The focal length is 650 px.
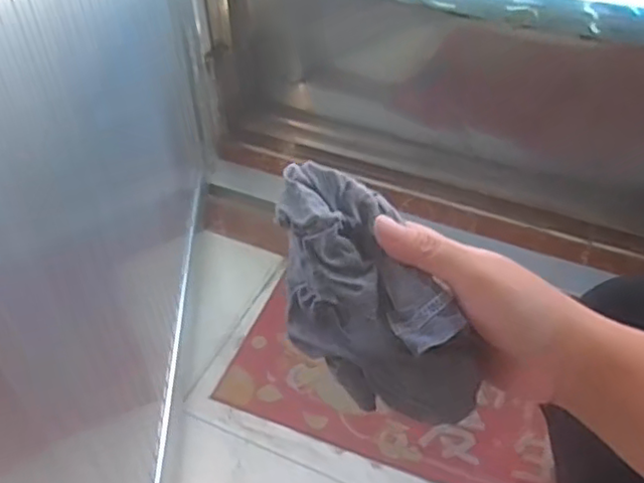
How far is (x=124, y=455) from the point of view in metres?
0.687

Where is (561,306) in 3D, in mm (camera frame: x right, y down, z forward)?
(120, 33, 337)

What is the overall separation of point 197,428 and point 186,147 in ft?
1.524

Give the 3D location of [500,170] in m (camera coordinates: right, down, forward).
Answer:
(0.356, -0.142, 1.330)

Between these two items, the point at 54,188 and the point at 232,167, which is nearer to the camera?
the point at 54,188

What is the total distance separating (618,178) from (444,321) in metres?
0.998

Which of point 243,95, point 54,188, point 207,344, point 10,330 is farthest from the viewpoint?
point 243,95

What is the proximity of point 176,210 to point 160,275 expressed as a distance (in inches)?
5.68

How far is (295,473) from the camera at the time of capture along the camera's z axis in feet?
2.978

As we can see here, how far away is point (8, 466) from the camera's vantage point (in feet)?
1.352

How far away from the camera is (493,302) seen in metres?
0.339

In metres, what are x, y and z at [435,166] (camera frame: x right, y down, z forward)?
(0.235, -0.156, 1.375)

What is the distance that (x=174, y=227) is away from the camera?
1022 mm

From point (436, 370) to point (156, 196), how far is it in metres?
0.666

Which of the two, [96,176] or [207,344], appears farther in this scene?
[207,344]

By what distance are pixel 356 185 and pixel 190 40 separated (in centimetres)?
86.0

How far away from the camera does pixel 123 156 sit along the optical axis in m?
0.776

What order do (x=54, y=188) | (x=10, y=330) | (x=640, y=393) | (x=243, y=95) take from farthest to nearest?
(x=243, y=95) → (x=54, y=188) → (x=10, y=330) → (x=640, y=393)

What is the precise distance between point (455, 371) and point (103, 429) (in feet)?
1.317

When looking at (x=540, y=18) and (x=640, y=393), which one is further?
(x=540, y=18)

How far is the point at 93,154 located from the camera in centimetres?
64.8

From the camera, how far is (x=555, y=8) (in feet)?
3.131

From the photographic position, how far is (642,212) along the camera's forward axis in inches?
46.03
